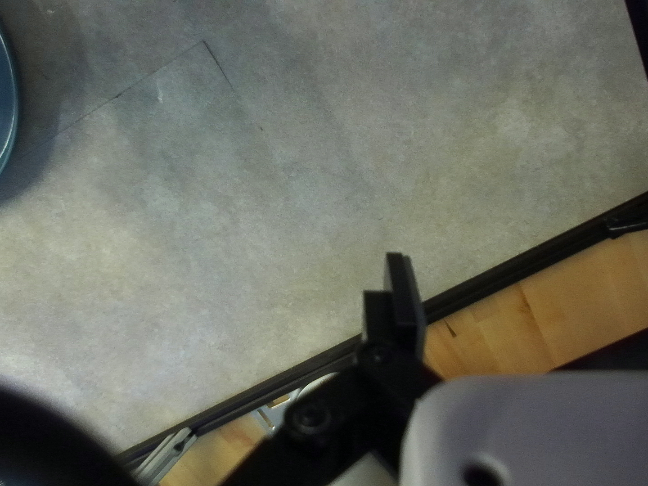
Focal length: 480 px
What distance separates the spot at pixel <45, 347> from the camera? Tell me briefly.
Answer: Roughly 18.7 inches from the viewpoint.
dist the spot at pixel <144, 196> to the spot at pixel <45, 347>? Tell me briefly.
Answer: Around 7.7 inches, point to point.
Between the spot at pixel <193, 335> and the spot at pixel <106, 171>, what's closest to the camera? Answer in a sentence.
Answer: The spot at pixel <106, 171> is nearer.
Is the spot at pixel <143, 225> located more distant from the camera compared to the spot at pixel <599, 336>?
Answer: Nope
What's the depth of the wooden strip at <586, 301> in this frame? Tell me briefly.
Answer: Roughly 18.9 inches.
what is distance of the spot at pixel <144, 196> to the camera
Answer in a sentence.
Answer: I'd estimate 16.4 inches.
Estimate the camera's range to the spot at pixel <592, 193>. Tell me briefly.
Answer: 16.9 inches from the camera.
